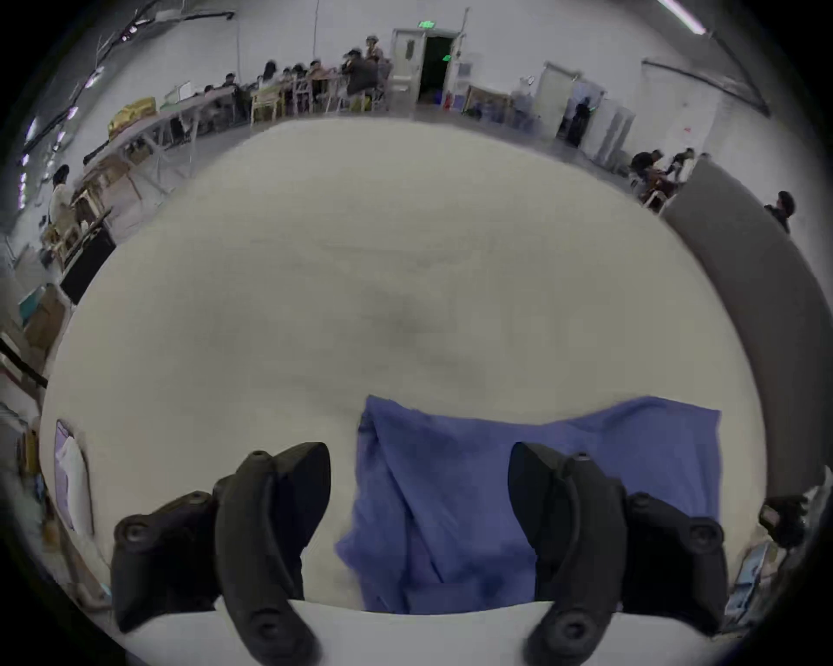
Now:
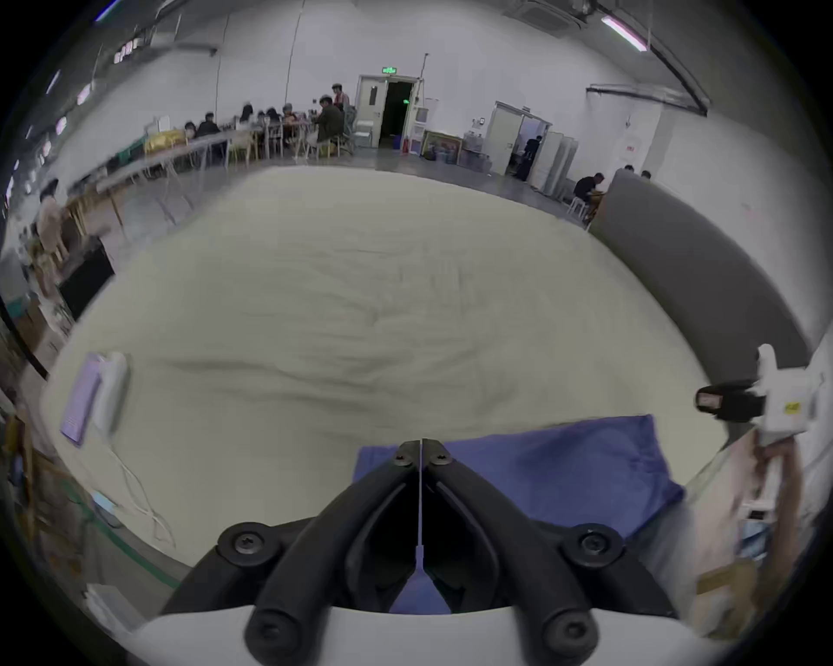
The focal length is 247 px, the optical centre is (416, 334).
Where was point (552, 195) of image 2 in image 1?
[605, 166]
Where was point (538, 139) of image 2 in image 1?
[587, 105]
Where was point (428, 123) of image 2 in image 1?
[472, 78]
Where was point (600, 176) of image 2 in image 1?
[658, 153]
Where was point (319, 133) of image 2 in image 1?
[348, 88]
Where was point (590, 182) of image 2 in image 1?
[647, 158]
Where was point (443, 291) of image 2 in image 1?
[518, 356]
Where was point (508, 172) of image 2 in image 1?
[558, 136]
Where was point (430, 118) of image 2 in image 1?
[474, 73]
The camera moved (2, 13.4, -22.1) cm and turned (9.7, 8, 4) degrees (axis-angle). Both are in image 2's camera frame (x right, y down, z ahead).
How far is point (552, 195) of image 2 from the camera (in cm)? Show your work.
Match in image 1: (605, 166)
Lens distortion: too large to triangulate
Estimated depth ~ 532.6 cm
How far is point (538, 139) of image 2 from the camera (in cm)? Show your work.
Match in image 1: (587, 105)
Lens distortion: too large to triangulate
Estimated depth ~ 512.9 cm
